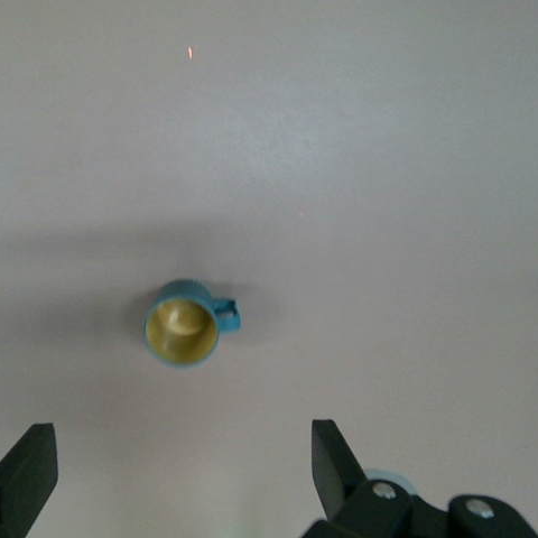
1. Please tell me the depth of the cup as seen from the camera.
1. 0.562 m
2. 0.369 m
1
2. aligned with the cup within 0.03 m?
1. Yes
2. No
2
